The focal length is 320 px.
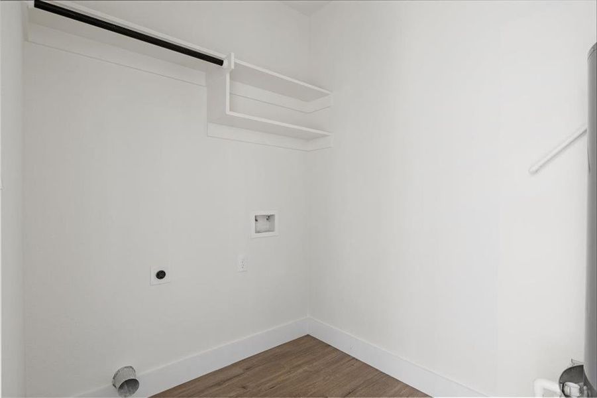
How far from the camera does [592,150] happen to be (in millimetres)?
865

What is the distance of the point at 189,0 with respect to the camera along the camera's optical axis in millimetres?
1810

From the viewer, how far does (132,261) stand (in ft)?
5.35

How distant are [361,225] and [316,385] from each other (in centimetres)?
95

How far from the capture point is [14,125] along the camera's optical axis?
1.01 meters

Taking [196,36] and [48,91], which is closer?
[48,91]

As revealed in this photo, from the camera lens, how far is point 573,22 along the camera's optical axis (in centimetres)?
125

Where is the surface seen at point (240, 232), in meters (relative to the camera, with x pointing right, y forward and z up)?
(-0.37, 2.05, -0.21)

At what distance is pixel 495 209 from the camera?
4.79ft

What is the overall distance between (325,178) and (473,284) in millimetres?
1142

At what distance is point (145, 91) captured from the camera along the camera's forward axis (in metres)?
1.66

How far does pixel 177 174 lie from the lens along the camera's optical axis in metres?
1.78

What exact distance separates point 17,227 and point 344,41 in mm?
2026

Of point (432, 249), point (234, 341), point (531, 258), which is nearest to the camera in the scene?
point (531, 258)

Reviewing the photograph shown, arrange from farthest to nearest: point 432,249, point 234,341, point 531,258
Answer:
point 234,341 > point 432,249 > point 531,258

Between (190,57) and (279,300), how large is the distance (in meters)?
1.62

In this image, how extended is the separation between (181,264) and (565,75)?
6.49ft

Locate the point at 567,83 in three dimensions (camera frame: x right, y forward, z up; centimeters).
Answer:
(105, 126, 45)

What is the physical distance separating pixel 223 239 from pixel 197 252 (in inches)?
7.1

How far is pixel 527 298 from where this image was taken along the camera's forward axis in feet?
4.50

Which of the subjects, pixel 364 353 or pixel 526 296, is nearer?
pixel 526 296

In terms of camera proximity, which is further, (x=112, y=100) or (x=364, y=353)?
(x=364, y=353)

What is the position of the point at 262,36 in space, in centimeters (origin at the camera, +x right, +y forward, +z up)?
(-24, 216, 108)
